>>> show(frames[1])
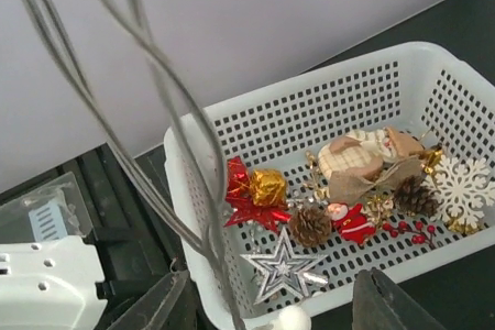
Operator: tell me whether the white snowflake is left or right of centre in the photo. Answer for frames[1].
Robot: Right.
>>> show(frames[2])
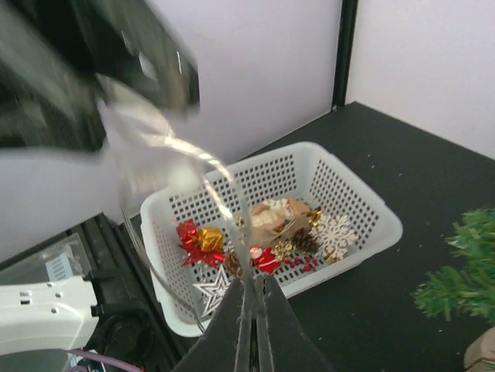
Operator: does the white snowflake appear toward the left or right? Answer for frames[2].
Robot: Right.
